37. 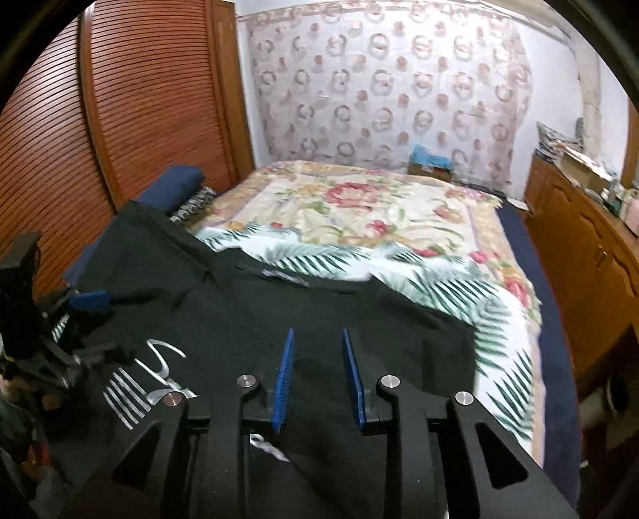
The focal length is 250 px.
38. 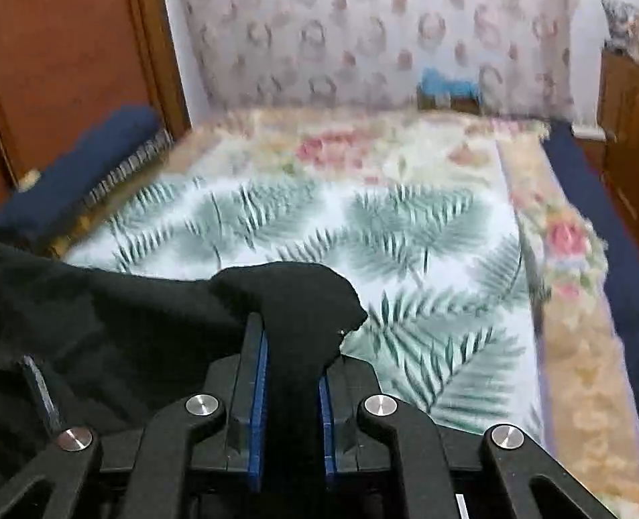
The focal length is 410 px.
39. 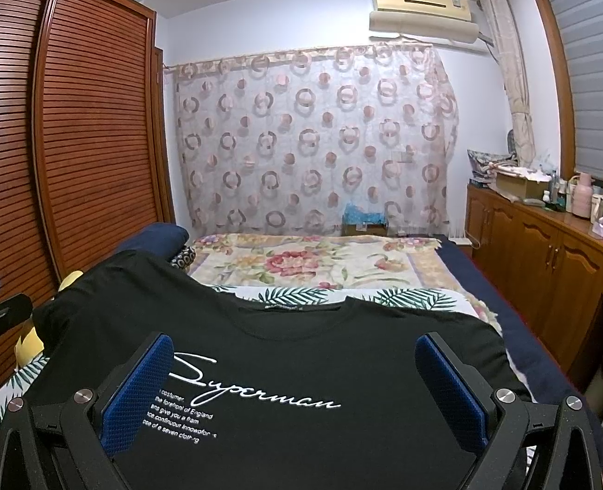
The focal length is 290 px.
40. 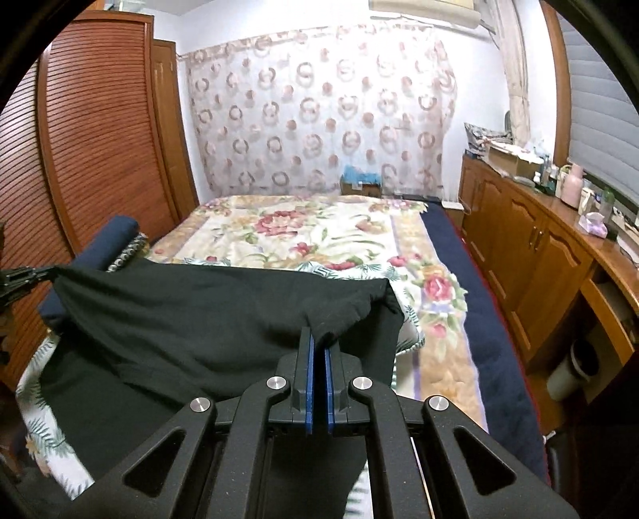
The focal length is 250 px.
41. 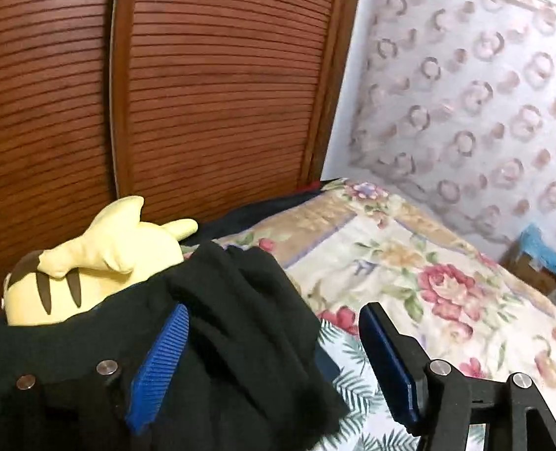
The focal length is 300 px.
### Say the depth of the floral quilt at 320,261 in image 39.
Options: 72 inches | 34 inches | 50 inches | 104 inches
50 inches

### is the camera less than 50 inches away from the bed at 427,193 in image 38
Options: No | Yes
Yes

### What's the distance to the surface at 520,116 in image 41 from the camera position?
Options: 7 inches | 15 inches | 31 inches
31 inches

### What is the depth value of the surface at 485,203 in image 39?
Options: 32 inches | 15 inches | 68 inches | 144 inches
68 inches

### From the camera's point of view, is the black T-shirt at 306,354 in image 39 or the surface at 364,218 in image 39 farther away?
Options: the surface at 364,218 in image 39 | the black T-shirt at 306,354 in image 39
the surface at 364,218 in image 39

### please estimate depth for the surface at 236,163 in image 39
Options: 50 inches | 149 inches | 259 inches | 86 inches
86 inches

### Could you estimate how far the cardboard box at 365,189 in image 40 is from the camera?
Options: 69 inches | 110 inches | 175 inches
69 inches

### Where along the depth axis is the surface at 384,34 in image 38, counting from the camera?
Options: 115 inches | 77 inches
77 inches

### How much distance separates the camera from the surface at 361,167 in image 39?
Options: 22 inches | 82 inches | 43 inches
82 inches

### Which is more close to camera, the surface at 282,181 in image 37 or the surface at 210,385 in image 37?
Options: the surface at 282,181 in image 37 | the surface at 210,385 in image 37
the surface at 210,385 in image 37

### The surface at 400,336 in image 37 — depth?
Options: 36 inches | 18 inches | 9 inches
9 inches

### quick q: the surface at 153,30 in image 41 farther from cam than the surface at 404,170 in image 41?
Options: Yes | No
No

